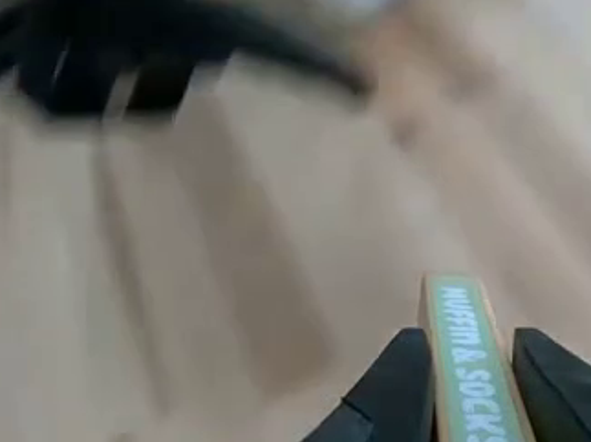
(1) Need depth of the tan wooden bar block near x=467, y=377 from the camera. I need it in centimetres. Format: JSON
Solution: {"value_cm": 8.8}
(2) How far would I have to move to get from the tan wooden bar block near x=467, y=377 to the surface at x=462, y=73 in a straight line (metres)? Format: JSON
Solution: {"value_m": 0.324}
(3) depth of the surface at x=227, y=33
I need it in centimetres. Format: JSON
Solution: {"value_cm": 16.9}
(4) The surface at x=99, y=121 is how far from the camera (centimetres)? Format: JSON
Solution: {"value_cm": 21.1}
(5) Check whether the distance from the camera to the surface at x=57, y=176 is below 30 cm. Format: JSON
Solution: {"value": false}
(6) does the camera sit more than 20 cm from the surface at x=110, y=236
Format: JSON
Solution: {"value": true}
